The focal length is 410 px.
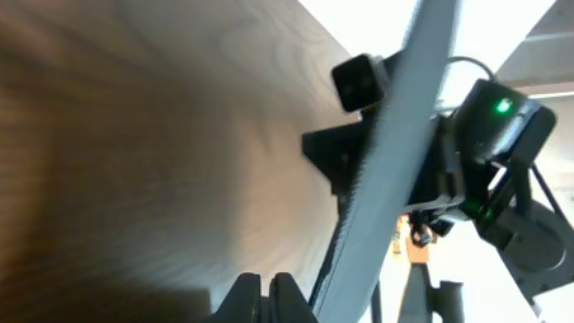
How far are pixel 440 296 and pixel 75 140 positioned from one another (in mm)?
2421

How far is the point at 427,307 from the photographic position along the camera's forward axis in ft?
7.674

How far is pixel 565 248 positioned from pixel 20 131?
37.1 cm

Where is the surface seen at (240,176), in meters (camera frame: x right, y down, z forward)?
(-0.040, 0.012, 0.351)

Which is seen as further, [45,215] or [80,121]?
[80,121]

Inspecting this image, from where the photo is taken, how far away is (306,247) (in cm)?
52.4

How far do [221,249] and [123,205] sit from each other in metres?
0.114

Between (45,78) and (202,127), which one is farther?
(202,127)

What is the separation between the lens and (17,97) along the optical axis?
0.156m

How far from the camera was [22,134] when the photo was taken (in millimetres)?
158

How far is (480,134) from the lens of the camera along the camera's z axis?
342 mm

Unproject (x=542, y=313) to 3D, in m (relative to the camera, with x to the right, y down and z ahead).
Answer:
(0.198, 0.118, 0.334)

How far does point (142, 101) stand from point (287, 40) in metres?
0.300

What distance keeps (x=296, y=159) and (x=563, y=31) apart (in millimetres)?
2734

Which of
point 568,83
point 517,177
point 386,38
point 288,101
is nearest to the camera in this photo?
point 517,177

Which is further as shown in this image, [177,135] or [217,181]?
[217,181]

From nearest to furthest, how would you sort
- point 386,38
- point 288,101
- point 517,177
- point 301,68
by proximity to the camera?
point 517,177, point 288,101, point 301,68, point 386,38

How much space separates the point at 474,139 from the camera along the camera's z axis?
34.5 centimetres

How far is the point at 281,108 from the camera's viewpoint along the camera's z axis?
0.462m

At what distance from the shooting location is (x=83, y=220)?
18.7 centimetres

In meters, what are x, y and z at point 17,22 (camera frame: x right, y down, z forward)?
(-0.109, -0.056, 0.158)

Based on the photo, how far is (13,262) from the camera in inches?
6.01

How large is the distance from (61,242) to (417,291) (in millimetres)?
2373
